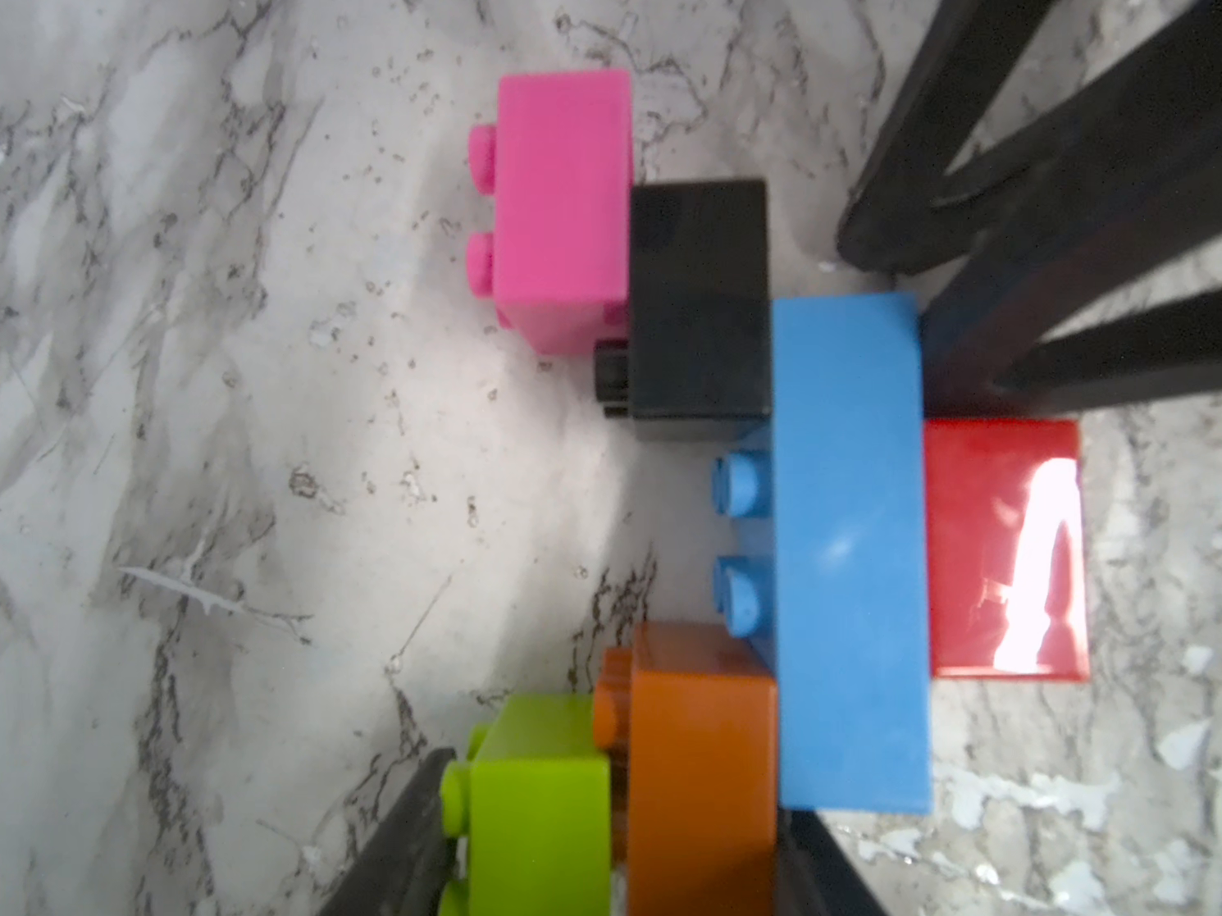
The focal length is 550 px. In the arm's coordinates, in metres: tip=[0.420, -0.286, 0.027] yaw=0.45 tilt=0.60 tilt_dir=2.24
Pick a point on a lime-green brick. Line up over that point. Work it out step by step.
Lime-green brick: pixel (526, 797)
Going straight down, the gripper lands at: (590, 773)
Error right in the image ≈ -0.006 m
Error up in the image ≈ 0.005 m, after correcting for the viewing angle (in raw pixels, the point is below the landing spot)
Image right, in the arm's axes = (cos(yaw), sin(yaw)) = (cos(0.45), sin(0.45)) = (0.900, 0.435)
Image up, in the arm's axes = (-sin(yaw), cos(yaw)) = (-0.435, 0.900)
Move = error right × image right + error up × image up = -0.006 × (0.900, 0.435) + 0.005 × (-0.435, 0.900) = (-0.008, 0.002) m
New position = tip + move = (0.420, -0.286) + (-0.008, 0.002) = (0.412, -0.284) m
Length of the move = √((-0.008)² + 0.002²) = 0.008 m
Lined up to begin with (within 0.02 m)? 0.008 < 0.02, so yes
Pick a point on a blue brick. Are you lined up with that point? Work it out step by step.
Blue brick: pixel (832, 535)
Going straight down, the gripper lands at: (590, 773)
Error right in the image ≈ 0.035 m
Error up in the image ≈ 0.038 m
Image right, in the arm's axes = (cos(yaw), sin(yaw)) = (cos(0.45), sin(0.45)) = (0.900, 0.435)
Image up, in the arm's axes = (-sin(yaw), cos(yaw)) = (-0.435, 0.900)
Move = error right × image right + error up × image up = 0.035 × (0.900, 0.435) + 0.038 × (-0.435, 0.900) = (0.015, 0.049) m
New position = tip + move = (0.420, -0.286) + (0.015, 0.049) = (0.435, -0.237) m
Length of the move = √(0.015² + 0.049²) = 0.051 m
Lined up (within 0.02 m)? 0.051 ≥ 0.02, so no
